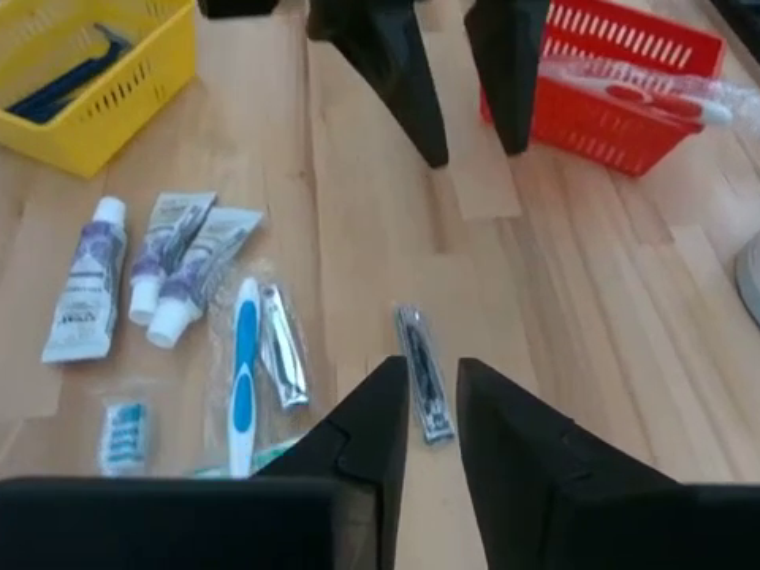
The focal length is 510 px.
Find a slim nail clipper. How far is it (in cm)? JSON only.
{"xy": [414, 333], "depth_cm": 28.8}
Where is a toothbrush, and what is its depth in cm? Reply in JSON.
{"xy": [247, 301], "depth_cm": 28.3}
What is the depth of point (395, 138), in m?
0.372
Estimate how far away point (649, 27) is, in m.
0.373
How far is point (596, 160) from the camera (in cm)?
36.5
